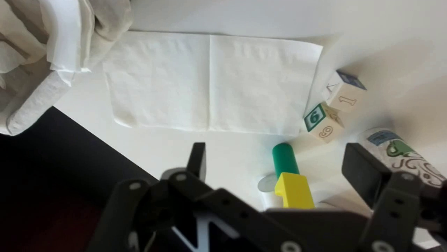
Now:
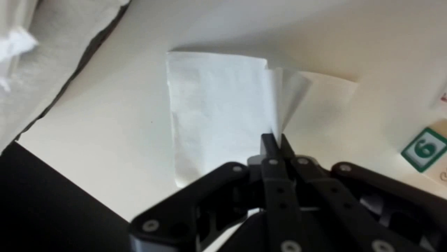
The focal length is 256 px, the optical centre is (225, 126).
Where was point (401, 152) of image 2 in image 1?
[304, 118]
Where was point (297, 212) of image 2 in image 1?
on the gripper
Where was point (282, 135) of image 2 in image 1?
moved
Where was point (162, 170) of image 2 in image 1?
[148, 122]
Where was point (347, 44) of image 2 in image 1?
[269, 49]
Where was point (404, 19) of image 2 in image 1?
[304, 36]
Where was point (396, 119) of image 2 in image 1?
[300, 98]
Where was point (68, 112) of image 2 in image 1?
[80, 81]
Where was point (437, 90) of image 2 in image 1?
[325, 81]
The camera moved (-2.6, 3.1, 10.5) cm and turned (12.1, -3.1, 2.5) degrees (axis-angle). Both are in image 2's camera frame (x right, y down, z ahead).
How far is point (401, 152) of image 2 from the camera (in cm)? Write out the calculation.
Match in image 1: (304, 118)
Lens distortion: small
Corrected for the turn = (304, 118) rotated by (-12.1, 3.1, -2.5) degrees = (322, 169)
Shift in x = 322 − 401 = -79 px
Pixels from centre = 322 − 225 = 97 px
Depth = (focal length × move right − pixels from centre × move ahead) ÷ shift = (256 × (-2.6) − 97 × 10.5) ÷ (-79) = (-665.6 − 1018.5) ÷ (-79) = -1684.1 ÷ (-79) = 21.3 cm
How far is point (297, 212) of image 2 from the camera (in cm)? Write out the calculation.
Match in image 1: it moves with the camera, so can't triangulate
Depth by eye ≈ 8.6 cm
